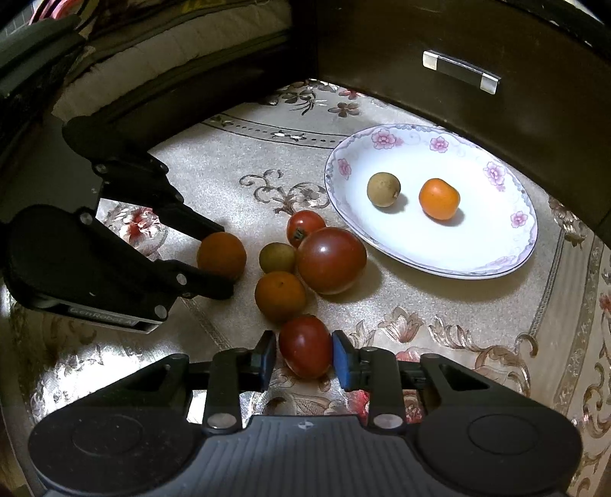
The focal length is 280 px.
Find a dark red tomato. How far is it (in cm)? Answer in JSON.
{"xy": [304, 340], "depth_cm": 13.5}
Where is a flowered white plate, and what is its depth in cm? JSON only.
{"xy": [488, 239], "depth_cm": 19.1}
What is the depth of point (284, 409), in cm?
14.5
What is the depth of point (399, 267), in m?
0.194
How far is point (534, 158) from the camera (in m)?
0.219
